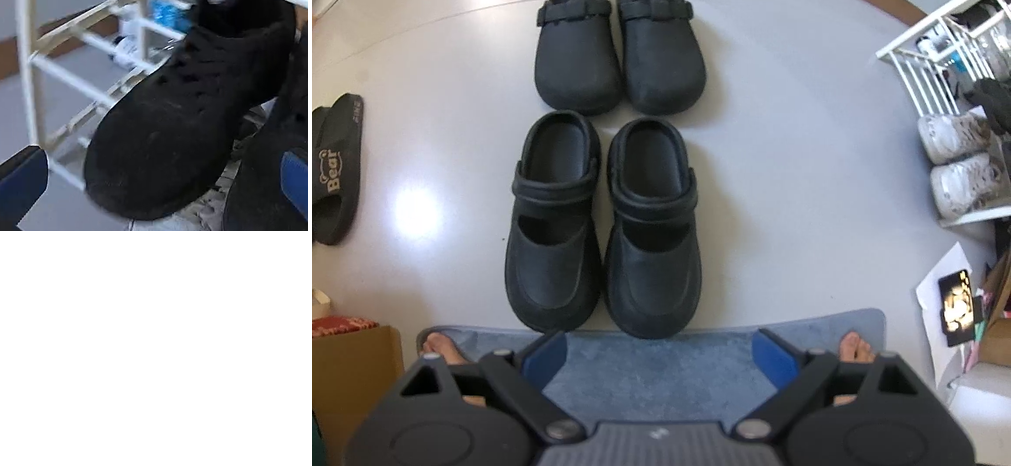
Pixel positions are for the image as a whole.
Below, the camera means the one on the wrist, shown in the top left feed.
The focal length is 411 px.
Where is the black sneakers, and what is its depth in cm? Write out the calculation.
Position in the image: (239, 101)
Endpoints: (149, 74), (238, 135)
Apparent size = sqrt((238 - 149)**2 + (135 - 74)**2) = 108 px
Physical size ~ 8.5 cm
Distance from the camera = focal length * physical size / apparent size = 411 * 8.5 / 108 = 32.3 cm
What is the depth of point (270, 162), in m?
0.278
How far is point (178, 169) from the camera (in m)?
0.282
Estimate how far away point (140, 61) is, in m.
0.694
